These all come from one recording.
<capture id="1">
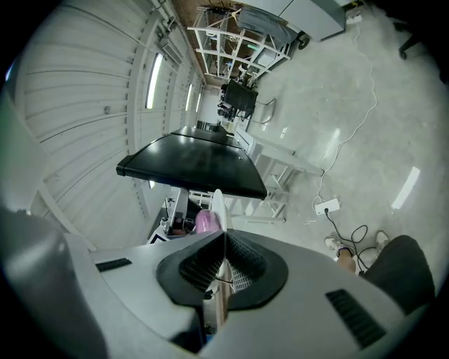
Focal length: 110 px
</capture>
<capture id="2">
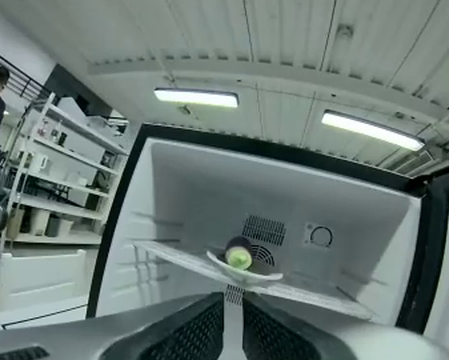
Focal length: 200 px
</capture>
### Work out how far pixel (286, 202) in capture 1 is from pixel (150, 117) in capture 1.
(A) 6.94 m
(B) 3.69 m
B

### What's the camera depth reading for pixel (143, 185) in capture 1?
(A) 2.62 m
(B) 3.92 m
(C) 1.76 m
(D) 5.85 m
A

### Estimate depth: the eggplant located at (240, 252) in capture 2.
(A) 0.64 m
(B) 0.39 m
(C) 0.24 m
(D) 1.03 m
C

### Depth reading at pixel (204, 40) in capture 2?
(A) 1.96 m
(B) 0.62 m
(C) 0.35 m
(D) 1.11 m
A

